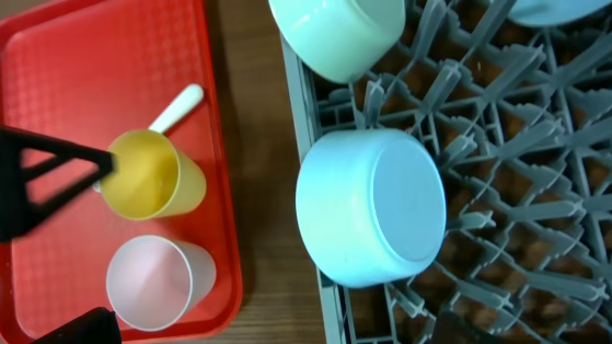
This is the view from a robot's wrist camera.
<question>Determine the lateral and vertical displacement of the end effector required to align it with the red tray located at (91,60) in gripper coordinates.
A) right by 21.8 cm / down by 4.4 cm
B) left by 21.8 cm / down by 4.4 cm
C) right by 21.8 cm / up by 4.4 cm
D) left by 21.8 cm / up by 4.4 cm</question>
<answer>D</answer>
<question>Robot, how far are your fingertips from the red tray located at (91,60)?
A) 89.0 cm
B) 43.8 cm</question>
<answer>B</answer>
